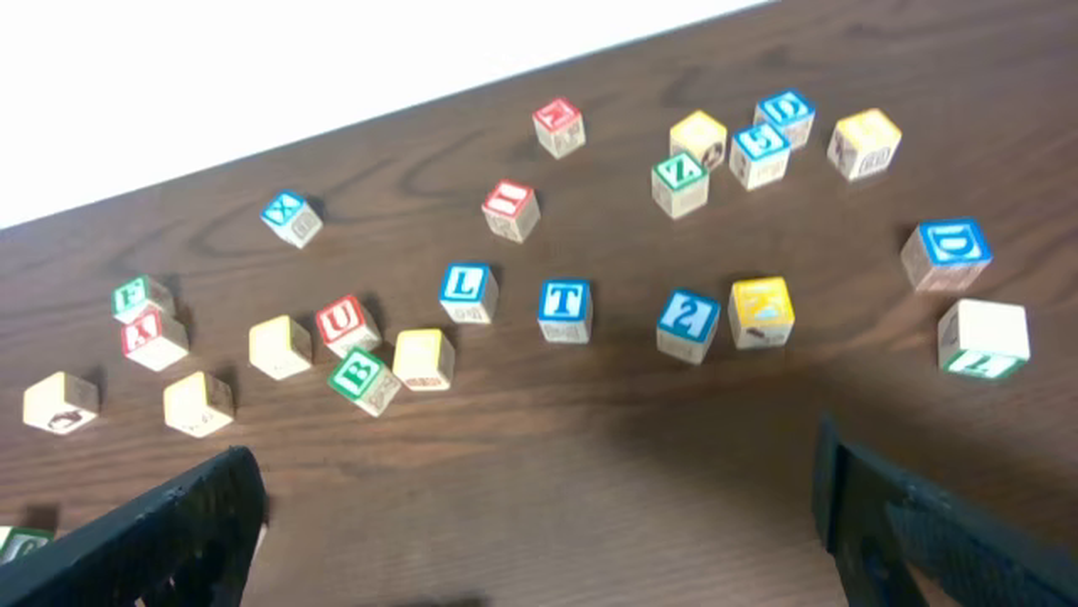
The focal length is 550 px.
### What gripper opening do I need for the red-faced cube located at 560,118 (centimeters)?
3.8 centimeters

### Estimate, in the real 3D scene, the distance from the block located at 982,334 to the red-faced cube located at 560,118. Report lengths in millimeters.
310 millimeters

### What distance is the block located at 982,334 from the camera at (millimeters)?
283 millimeters

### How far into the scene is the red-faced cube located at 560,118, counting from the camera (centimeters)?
43.7 centimeters

